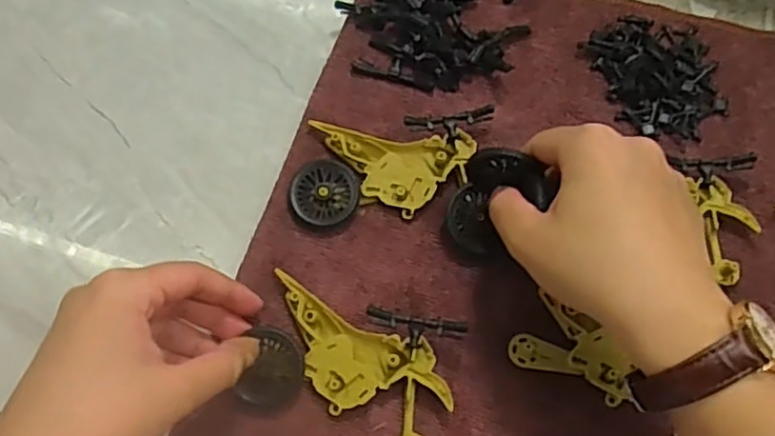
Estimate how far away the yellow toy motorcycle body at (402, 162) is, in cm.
36.8
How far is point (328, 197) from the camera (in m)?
0.36
